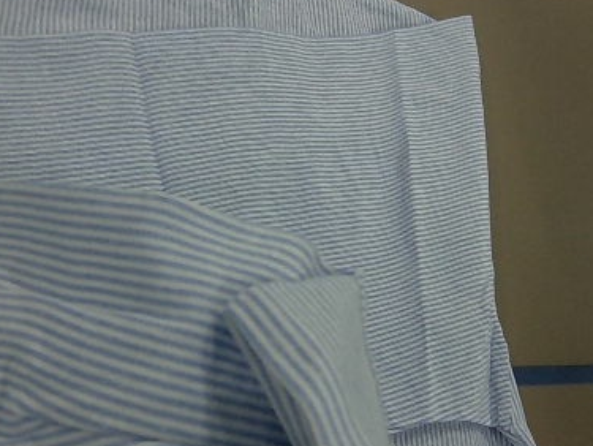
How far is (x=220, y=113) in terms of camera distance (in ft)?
1.087

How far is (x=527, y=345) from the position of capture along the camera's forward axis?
372 mm

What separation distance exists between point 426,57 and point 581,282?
15.4cm

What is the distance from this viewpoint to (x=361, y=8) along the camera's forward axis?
1.328ft

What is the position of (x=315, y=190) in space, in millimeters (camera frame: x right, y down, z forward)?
(9, -15, 338)

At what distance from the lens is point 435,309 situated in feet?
1.121

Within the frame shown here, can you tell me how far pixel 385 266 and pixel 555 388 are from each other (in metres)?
0.117

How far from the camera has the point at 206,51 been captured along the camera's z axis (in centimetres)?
33.9

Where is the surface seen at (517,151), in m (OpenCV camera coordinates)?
(0.129, -0.042, 0.423)

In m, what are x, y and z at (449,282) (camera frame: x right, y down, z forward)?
(0.074, 0.029, 0.350)

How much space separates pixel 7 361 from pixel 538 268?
10.88 inches

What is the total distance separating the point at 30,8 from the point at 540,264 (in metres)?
0.281

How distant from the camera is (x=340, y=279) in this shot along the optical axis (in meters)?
0.229

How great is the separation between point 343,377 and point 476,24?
0.317 metres

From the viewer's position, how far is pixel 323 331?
20.3 centimetres

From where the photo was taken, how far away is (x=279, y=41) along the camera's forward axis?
14.25 inches

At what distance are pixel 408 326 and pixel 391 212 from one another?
57mm

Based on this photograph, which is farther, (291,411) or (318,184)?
(318,184)

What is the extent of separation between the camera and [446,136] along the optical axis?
0.384m

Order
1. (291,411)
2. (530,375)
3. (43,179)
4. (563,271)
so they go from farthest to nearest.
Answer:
(563,271), (530,375), (43,179), (291,411)

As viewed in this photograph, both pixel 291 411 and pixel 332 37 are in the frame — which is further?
pixel 332 37

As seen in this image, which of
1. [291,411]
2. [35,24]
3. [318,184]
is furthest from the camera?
[318,184]

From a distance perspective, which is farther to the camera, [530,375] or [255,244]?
[530,375]
